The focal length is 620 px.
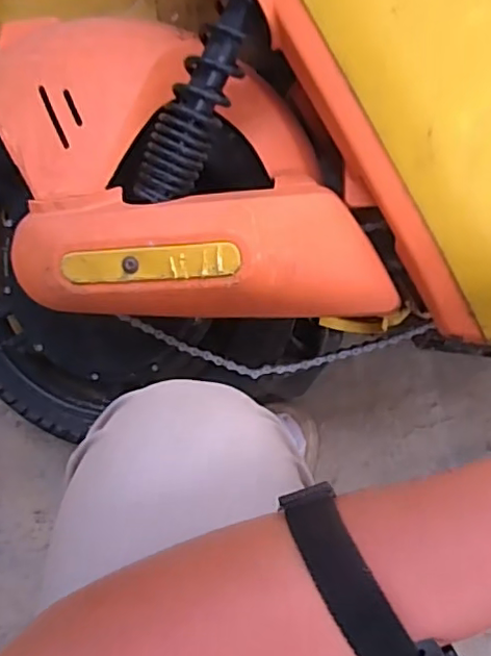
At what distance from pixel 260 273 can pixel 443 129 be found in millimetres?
160

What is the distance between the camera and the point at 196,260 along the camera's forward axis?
49.5 centimetres

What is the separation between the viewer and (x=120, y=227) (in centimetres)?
50.7

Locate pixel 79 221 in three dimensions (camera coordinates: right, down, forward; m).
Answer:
(-0.139, -0.083, 0.520)

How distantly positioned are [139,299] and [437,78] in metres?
0.26

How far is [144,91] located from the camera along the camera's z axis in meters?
0.54

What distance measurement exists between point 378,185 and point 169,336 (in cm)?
23.1

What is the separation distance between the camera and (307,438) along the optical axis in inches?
28.63

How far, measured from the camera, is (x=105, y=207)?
52.5 cm

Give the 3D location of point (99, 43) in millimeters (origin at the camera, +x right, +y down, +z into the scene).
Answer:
(-126, -232, 555)

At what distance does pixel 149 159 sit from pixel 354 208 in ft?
0.57

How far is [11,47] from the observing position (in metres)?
0.58

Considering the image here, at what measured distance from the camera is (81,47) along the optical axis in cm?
55.6

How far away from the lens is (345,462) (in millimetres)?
743

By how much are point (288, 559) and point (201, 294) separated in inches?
12.03

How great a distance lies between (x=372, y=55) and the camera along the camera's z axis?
468 millimetres

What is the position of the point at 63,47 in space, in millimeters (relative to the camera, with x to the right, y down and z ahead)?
(-158, -232, 559)
